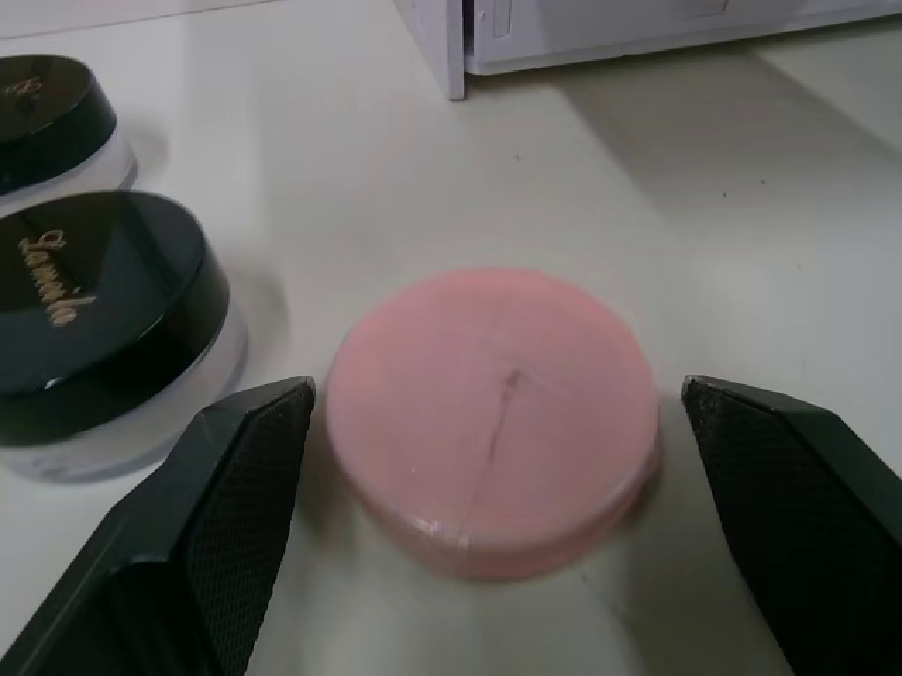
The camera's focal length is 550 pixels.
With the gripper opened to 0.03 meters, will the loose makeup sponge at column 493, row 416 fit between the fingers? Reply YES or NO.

NO.

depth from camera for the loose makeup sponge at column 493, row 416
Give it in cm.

8.8 centimeters.

